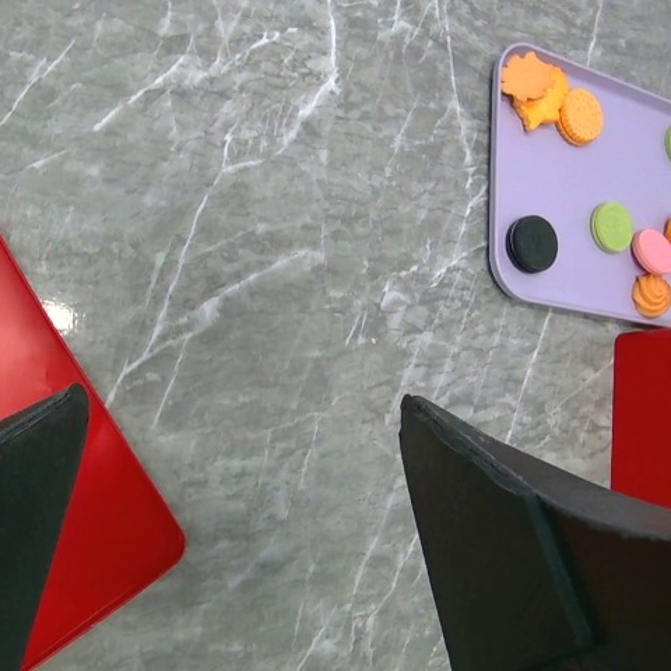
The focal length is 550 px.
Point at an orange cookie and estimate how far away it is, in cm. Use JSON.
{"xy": [582, 115], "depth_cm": 46.6}
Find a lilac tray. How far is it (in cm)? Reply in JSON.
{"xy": [601, 161], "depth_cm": 48.7}
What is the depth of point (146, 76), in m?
0.349
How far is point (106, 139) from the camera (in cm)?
33.6
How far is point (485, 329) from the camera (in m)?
0.426
